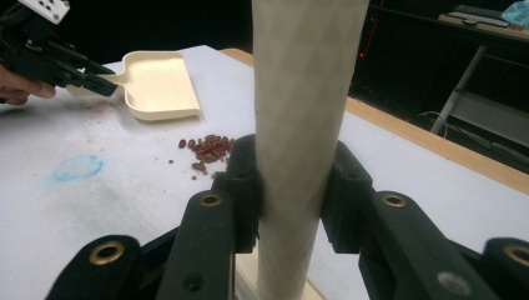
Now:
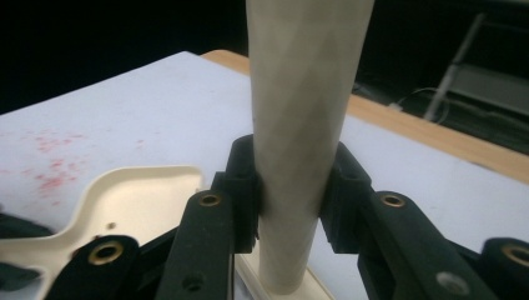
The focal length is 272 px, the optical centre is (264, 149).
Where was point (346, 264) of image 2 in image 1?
hidden
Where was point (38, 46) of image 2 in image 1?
[88, 36]
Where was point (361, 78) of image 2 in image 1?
[372, 99]
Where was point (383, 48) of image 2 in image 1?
[393, 71]
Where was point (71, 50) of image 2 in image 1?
[114, 42]
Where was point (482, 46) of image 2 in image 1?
[483, 77]
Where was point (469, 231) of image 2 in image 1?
[382, 174]
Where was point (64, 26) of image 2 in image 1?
[111, 22]
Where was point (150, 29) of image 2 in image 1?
[181, 32]
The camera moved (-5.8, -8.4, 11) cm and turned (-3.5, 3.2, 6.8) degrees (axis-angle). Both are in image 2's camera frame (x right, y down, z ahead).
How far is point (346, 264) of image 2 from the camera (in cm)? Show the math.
Match in image 1: hidden, so can't triangulate
Depth ≈ 22.7 cm
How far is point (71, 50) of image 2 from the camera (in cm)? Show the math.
Match in image 1: (114, 42)
Lens distortion: small
With the camera's turn undone = (114, 42) rotated by (3.5, -3.2, -6.8) degrees = (76, 39)
Parallax in y = 39 − 50 = -11 px
Pixels from centre = 39 − 149 = -110 px
Depth = (focal length × move down − pixels from centre × move ahead) ÷ parallax = (272 × (-8.4) − (-110) × 11) ÷ (-11) = (-2284.8 − (-1210)) ÷ (-11) = -1074.8 ÷ (-11) = 97.7 cm
